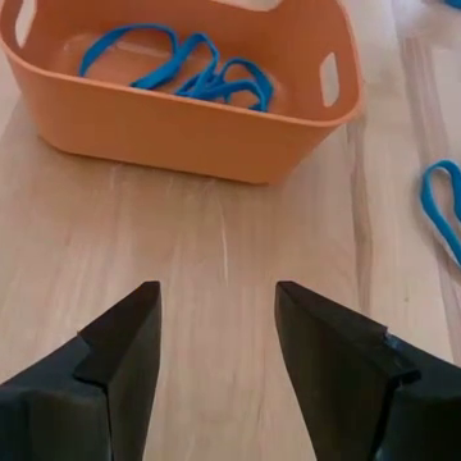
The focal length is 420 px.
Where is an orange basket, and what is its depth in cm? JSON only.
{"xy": [177, 108], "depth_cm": 16.0}
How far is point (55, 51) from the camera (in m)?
0.22
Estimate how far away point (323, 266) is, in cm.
20.5
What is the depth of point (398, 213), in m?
0.23
